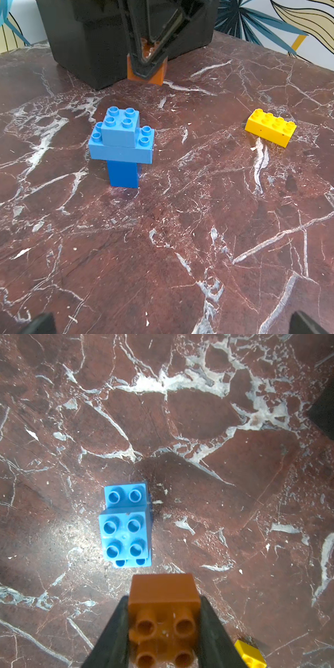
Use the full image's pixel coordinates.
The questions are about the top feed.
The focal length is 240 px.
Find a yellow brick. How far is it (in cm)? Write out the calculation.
Position in the image: (270, 127)
Edges: (249, 117), (291, 136)
Size in pixels = sqrt((291 - 249)^2 + (136 - 117)^2) = 46 px
Actual size: about 6.4 cm
Depth = focal length * actual size / size in pixels = 240 * 6.4 / 46 = 33.4 cm
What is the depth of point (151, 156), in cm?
24.1
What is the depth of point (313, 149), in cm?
34.9
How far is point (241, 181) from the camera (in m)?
0.299
